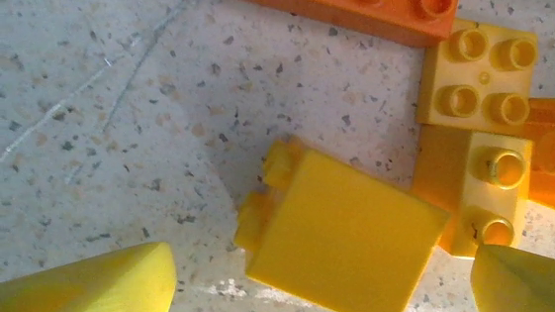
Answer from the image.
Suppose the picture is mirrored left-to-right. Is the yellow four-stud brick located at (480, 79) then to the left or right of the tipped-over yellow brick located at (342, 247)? left
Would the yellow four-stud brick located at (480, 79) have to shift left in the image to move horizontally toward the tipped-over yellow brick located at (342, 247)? yes
